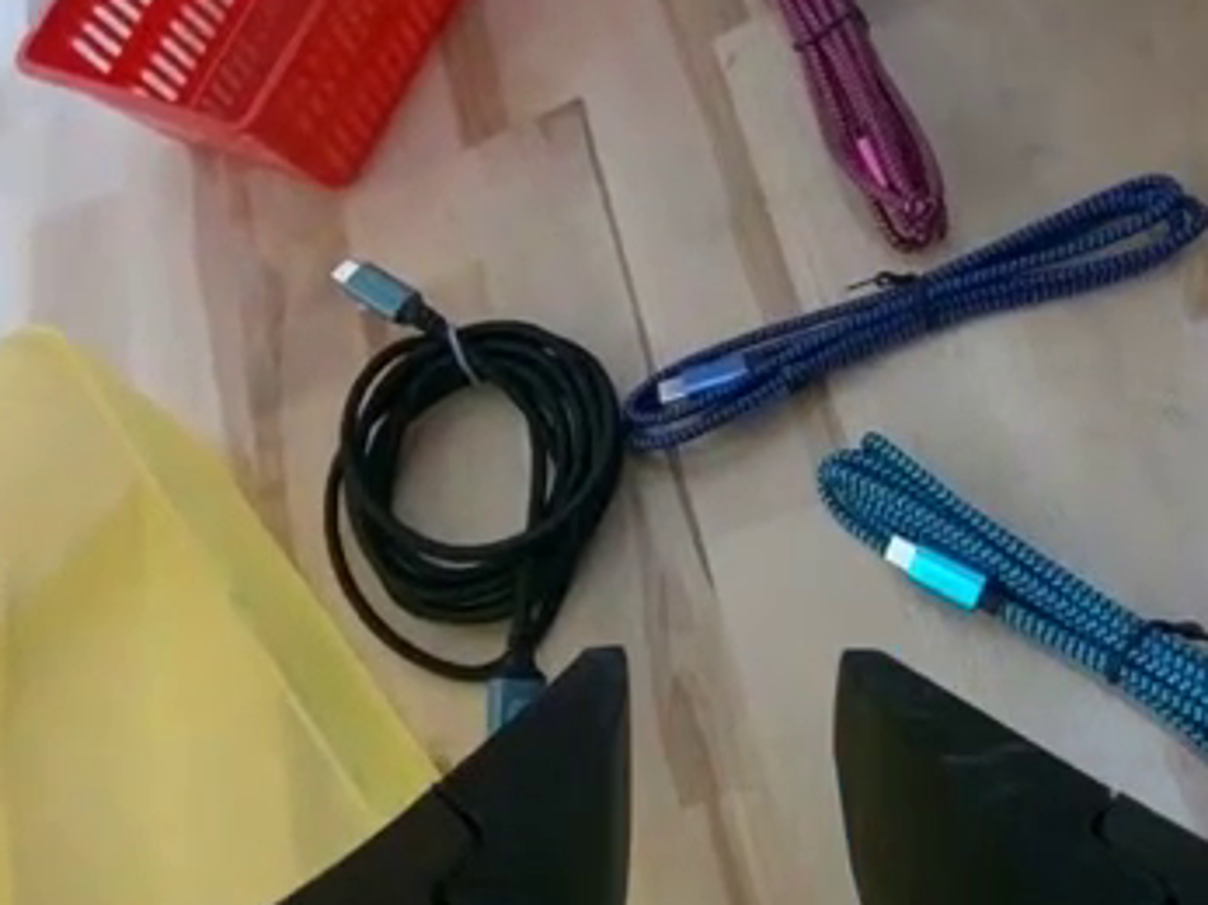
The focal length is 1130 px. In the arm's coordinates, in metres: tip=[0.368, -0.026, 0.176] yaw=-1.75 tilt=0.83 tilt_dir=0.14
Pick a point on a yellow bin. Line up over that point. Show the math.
Yellow bin: at (22, 718)
Going straight down, the gripper lands at: (924, 877)
Error right in the image ≈ -0.271 m
Error up in the image ≈ 0.057 m
Image right, in the arm's axes = (cos(yaw), sin(yaw)) = (cos(-1.75), sin(-1.75)) = (-0.178, -0.984)
Image up, in the arm's axes = (-sin(yaw), cos(yaw)) = (0.984, -0.178)
Move = error right × image right + error up × image up = -0.271 × (-0.178, -0.984) + 0.057 × (0.984, -0.178) = (0.104, 0.257) m
Goal = tip + move = (0.368, -0.026) + (0.104, 0.257) = (0.472, 0.231) m
Distance to move = √(0.104² + 0.257²) = 0.277 m
Lined up before the move (within 0.02 m)? 0.277 ≥ 0.02, so no
